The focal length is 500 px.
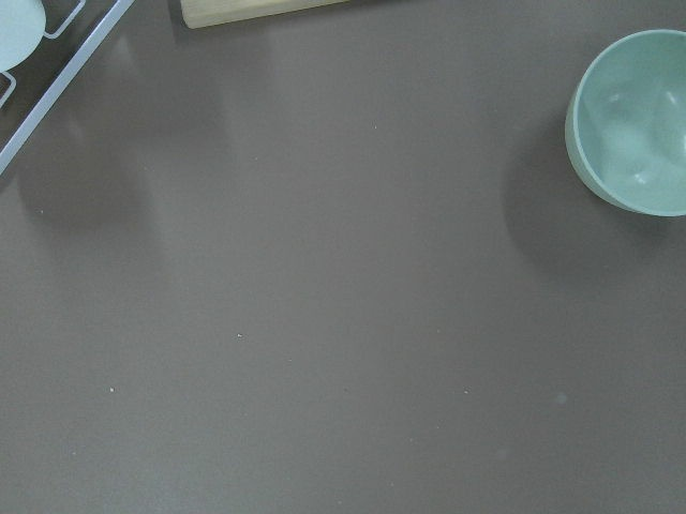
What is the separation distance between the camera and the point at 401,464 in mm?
402

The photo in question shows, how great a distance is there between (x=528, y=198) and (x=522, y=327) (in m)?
0.105

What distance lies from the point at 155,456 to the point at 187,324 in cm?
10.8

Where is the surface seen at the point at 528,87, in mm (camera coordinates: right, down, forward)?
(153, -142, 410)

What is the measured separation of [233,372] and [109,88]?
25.2cm

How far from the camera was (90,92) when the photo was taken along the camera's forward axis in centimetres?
40.4

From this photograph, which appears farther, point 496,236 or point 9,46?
point 496,236

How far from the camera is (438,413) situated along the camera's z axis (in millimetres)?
403

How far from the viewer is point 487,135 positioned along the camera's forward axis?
40.8 centimetres

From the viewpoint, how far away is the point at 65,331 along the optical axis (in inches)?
15.74

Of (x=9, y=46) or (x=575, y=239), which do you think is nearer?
(x=9, y=46)

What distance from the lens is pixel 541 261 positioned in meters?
0.407

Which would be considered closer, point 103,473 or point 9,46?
point 9,46

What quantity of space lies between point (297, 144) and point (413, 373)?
0.685ft

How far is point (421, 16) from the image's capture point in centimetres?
40.9

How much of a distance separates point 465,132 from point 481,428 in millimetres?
242

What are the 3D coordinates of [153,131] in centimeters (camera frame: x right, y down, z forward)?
(-15.4, -10.4, 40.4)

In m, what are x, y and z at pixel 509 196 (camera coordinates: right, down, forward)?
(0.136, -0.051, 0.407)

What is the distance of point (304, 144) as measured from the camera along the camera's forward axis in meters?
0.406

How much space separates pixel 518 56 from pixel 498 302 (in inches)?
8.03

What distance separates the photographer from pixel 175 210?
0.403 metres
